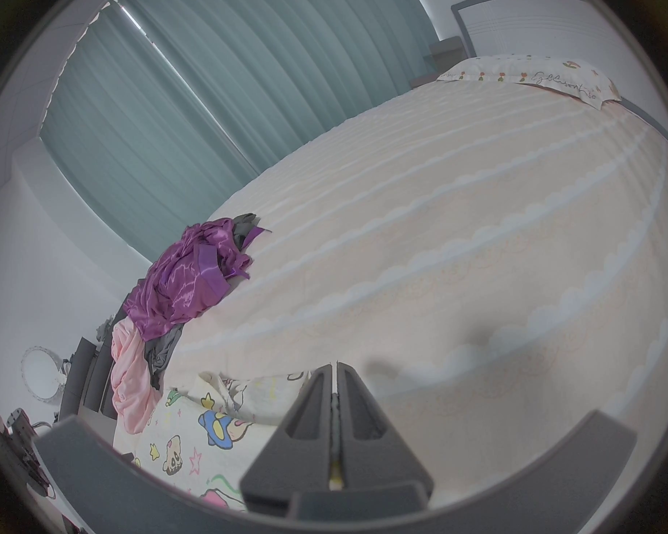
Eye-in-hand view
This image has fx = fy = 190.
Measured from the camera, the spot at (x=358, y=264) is 18 centimetres away.
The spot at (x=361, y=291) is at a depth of 16 centimetres.
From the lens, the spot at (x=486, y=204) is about 14 centimetres away.
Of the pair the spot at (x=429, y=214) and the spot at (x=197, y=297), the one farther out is the spot at (x=197, y=297).
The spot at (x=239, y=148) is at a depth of 110 centimetres.
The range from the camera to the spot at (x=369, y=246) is 18 centimetres.
